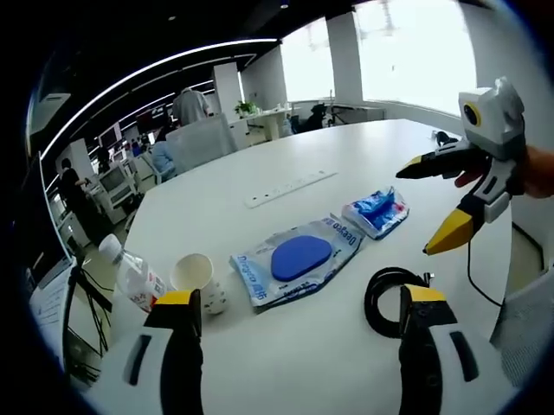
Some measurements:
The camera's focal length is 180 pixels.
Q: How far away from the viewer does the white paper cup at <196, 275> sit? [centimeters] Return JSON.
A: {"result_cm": 23.3}
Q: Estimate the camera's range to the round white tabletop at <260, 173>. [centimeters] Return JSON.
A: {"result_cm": 64.0}
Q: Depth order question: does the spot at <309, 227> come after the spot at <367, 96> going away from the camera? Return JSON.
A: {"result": false}
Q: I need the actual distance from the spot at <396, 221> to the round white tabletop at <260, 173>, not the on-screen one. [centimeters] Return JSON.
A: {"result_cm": 47.9}
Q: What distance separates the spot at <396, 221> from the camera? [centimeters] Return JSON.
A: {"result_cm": 33.9}
